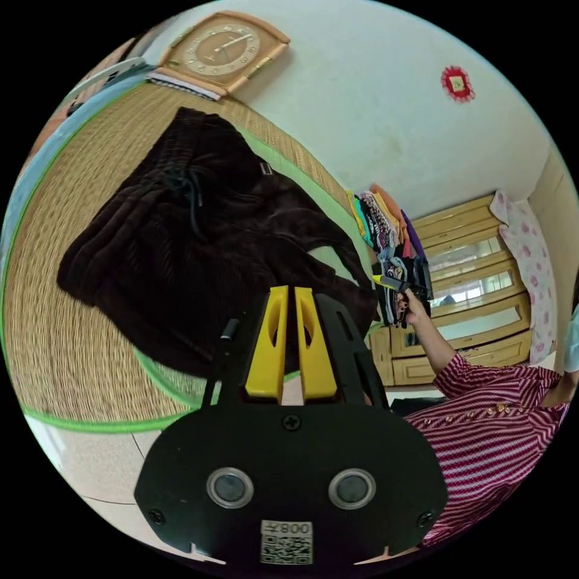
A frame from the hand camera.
Estimate the true distance between the point at (211, 263) and the point at (235, 205).
(1) 0.089 metres
(2) 0.205 metres
(3) 0.135 metres
(4) 0.311 metres
Answer: 3
How much depth separates the point at (178, 392) from the point at (319, 244)?
(1) 0.199 metres
(2) 0.109 metres
(3) 0.361 metres
Answer: 3
How do the point at (228, 208) and the point at (420, 388) compare, which is closer to the camera?
(1) the point at (420, 388)
(2) the point at (228, 208)
Answer: 2
How far is the point at (267, 205) from me, looking through this camera?
(1) 0.574 metres
(2) 0.358 metres
Answer: 2
Calculate the distance from the point at (267, 205) to the point at (178, 392).
(1) 0.224 metres
(2) 0.386 metres
(3) 0.130 metres
Answer: 2
Going by depth from the camera, is the point at (235, 205) the nearer one relative to the point at (211, 263)?
(1) Yes
(2) No
Answer: 2
Report the point-to-point distance between the point at (420, 388) and the point at (228, 208).
(1) 1.113 metres
(2) 0.340 metres
(3) 0.615 metres
(4) 2.015 metres
Answer: 4
